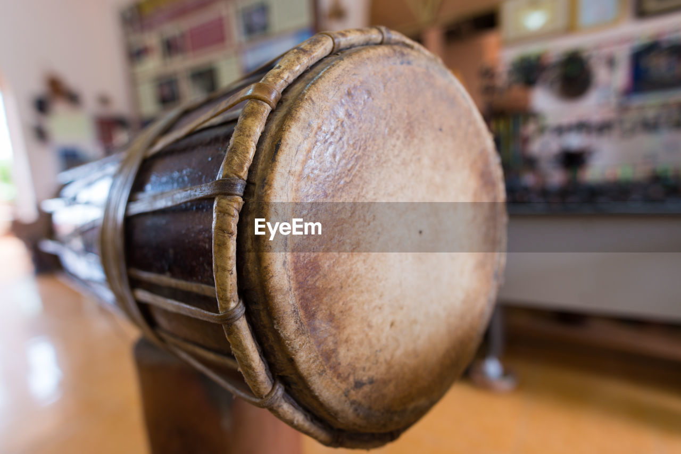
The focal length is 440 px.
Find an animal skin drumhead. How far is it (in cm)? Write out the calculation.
Pixel: (365, 293)
Opposite edges: (359, 431), (384, 45)
Size in pixels = sqrt((384 - 359)**2 + (431 - 45)**2) = 387 px
True size ~ 28.4 cm
Depth = focal length * true size / size in pixels = 440 * 28.4 / 387 = 32.3 cm
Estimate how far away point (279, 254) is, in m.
0.259
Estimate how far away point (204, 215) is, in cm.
30.7
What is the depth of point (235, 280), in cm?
25.6
